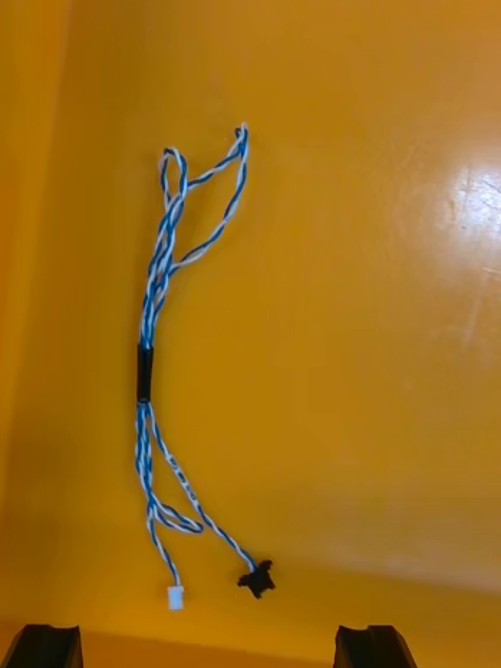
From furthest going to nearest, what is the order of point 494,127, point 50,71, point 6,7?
point 494,127, point 50,71, point 6,7

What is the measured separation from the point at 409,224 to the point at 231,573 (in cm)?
14.6

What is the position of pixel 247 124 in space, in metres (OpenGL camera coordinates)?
(-0.001, 0.067, -0.186)

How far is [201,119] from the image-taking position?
0.604 feet

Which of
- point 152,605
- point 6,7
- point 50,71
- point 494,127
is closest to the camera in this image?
point 6,7

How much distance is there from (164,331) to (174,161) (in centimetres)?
5.6

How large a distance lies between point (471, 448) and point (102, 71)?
186 mm

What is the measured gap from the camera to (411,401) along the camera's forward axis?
8.33 inches

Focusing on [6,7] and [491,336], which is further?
[491,336]

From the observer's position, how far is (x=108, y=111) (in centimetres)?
18.0

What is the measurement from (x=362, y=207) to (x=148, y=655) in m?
0.187

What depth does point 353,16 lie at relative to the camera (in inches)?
7.25

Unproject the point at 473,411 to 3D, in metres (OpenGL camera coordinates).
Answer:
(0.083, -0.029, -0.216)

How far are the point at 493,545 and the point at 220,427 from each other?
12.2 cm

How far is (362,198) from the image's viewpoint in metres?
0.195

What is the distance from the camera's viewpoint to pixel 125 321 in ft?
0.635

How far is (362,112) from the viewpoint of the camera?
190mm

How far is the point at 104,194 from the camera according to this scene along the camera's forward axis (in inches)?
7.27

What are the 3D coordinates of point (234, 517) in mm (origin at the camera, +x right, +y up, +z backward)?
(-6, -70, -213)

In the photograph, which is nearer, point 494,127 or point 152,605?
point 494,127

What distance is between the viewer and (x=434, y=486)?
0.722ft

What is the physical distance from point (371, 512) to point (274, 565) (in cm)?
4.3

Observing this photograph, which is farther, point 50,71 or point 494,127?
point 494,127
